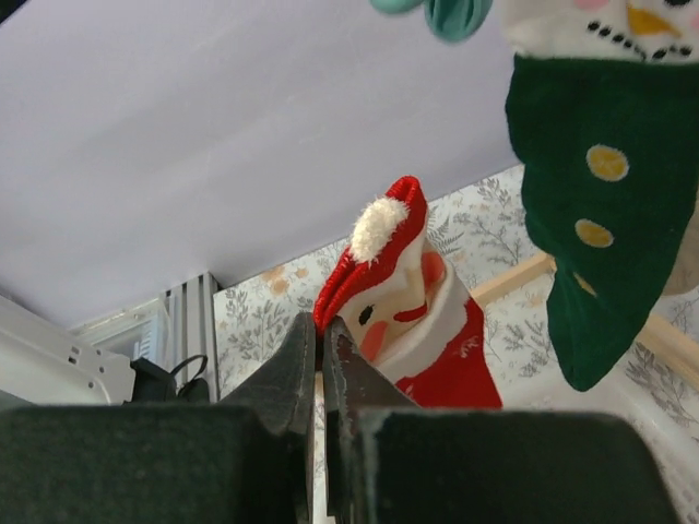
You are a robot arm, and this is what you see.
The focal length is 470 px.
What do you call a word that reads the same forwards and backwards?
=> A palindrome.
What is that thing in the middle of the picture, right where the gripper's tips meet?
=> It's a red and white sock with a Santa face on it.
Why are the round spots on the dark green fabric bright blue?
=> They're yellow, not blue.
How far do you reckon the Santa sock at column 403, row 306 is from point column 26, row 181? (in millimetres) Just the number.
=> 622
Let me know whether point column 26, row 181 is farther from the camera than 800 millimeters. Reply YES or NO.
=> NO
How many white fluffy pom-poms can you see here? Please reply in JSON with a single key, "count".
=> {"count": 1}
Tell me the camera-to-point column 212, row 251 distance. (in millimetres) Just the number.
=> 737
